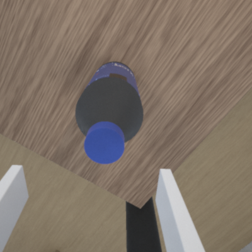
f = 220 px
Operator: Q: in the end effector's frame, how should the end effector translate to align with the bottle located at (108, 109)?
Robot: 6 mm to the right and 7 mm up
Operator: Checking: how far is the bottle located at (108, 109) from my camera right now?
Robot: 188 mm
